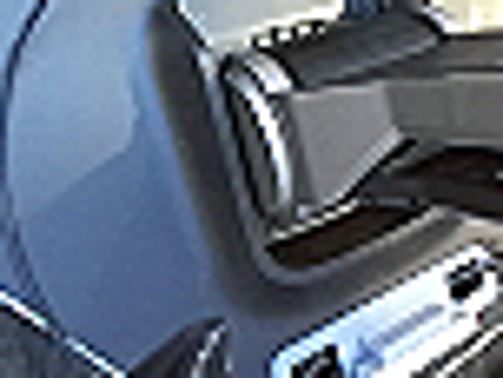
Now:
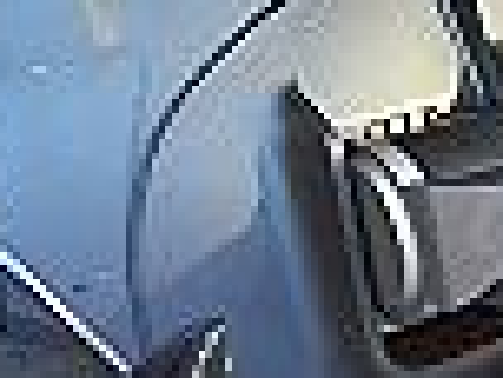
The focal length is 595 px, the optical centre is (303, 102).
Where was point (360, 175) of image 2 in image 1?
[234, 88]
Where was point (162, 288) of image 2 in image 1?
[35, 216]
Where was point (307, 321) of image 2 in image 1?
[192, 236]
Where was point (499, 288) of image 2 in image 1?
[361, 186]
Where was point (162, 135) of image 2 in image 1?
[18, 60]
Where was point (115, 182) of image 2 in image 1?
out of view
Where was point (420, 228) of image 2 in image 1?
[287, 134]
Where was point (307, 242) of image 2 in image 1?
[188, 158]
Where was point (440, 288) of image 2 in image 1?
[309, 191]
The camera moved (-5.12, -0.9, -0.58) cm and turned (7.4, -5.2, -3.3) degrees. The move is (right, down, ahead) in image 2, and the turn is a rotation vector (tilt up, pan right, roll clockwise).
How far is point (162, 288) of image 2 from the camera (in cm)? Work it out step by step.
Same point in image 1: (35, 216)
Lens distortion: small
With the camera's turn undone = (35, 216) rotated by (-7.4, 5.2, 3.3) degrees = (82, 278)
Disparity in x = 82 - 162 = -80 px
Pixels from centre = 82 - 303 = -221 px
Depth = (focal length × move right - pixels from centre × move ahead) / disparity = (595 × (-5.12) - (-221) × (-0.58)) / (-80) = (-3046.4 - 128.18) / (-80) = -3174.58 / (-80) = 39.7 cm
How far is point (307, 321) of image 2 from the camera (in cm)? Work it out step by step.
Same point in image 1: (192, 236)
Lens distortion: small
With the camera's turn undone = (192, 236) rotated by (-7.4, 5.2, 3.3) degrees = (234, 312)
Disparity in x = 234 - 307 = -73 px
Pixels from centre = 234 - 303 = -69 px
Depth = (focal length × move right - pixels from centre × move ahead) / disparity = (595 × (-5.12) - (-69) × (-0.58)) / (-73) = (-3046.4 - 40.02) / (-73) = -3086.42 / (-73) = 42.3 cm
